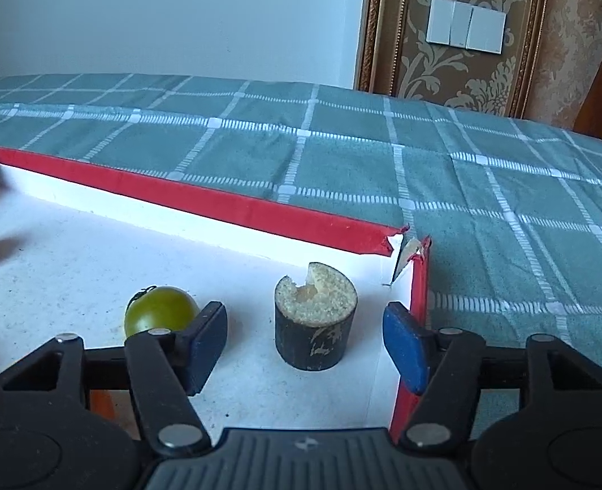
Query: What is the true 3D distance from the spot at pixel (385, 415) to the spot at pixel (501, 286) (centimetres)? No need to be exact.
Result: It's about 12 centimetres.
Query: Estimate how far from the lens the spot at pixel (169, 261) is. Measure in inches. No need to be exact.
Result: Somewhere near 9 inches.
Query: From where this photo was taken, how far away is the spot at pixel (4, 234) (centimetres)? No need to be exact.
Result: 23 centimetres.
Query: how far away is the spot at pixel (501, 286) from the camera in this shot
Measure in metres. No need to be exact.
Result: Depth: 0.24 metres.
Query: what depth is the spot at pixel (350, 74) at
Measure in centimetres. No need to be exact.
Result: 75 centimetres, roughly.
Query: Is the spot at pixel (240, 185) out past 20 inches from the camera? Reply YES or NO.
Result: NO.
